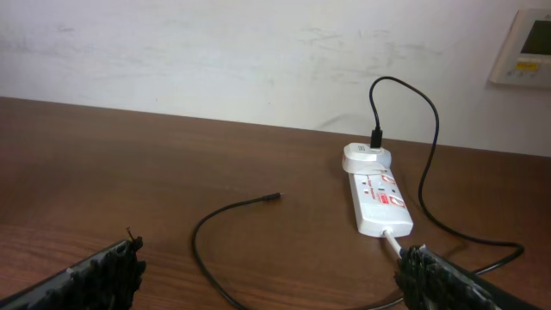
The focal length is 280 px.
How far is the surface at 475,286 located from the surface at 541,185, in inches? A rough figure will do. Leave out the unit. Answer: 23
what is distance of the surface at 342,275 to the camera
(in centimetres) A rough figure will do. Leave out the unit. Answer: 29
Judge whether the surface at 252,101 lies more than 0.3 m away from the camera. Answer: yes
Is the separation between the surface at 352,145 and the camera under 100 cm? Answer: yes
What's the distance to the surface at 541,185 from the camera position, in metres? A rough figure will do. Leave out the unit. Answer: 0.47
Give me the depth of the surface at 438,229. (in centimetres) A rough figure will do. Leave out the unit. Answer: 36
